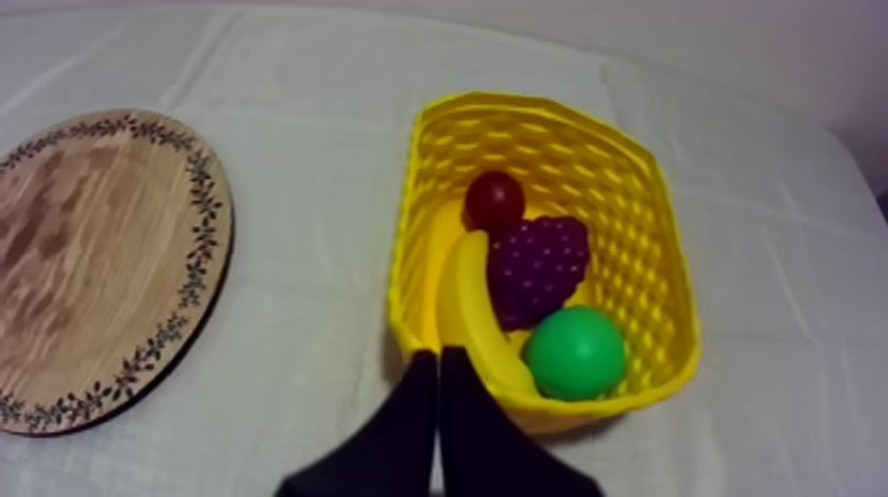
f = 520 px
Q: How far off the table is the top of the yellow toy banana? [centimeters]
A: 4.1
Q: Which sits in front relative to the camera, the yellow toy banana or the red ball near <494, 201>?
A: yellow toy banana
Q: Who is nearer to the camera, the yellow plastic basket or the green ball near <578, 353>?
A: green ball
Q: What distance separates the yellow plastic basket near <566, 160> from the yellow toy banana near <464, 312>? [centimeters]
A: 14.9
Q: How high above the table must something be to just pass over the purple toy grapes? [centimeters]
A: 4.5
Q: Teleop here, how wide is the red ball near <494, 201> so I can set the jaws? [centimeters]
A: 4.4
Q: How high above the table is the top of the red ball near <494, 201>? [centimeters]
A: 3.7
